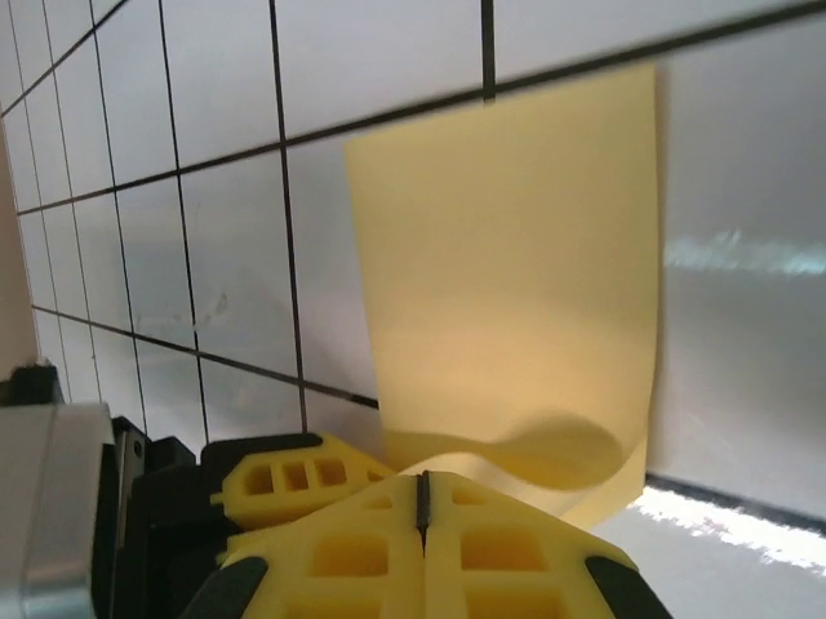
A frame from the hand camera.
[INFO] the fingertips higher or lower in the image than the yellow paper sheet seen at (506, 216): lower
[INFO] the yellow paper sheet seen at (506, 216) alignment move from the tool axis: 24 mm to the right; 34 mm up
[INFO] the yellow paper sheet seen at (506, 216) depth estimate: 141 mm
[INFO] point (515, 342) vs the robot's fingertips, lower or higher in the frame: higher
